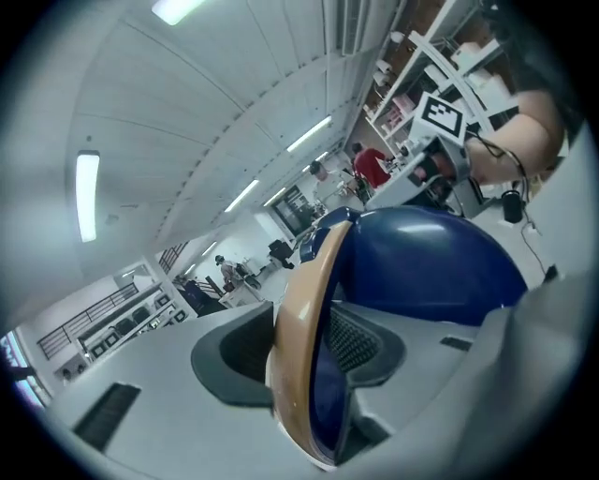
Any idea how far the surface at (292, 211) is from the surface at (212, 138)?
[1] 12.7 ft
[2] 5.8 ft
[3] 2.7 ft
1
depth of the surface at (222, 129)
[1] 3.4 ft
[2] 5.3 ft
2
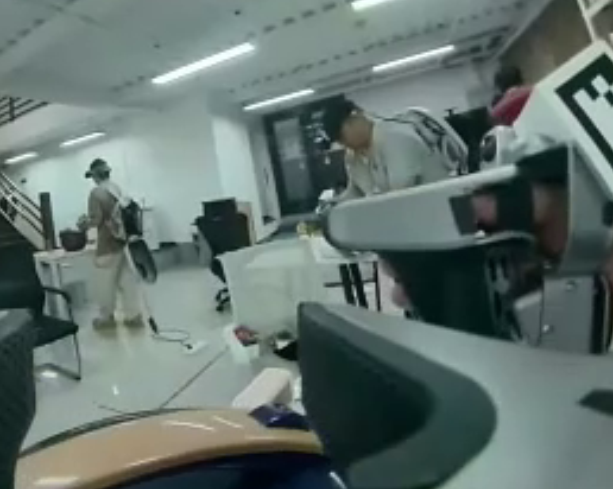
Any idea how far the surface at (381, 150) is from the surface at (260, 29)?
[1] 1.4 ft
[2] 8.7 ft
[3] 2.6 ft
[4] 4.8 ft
2
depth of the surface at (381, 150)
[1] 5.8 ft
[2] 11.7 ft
1
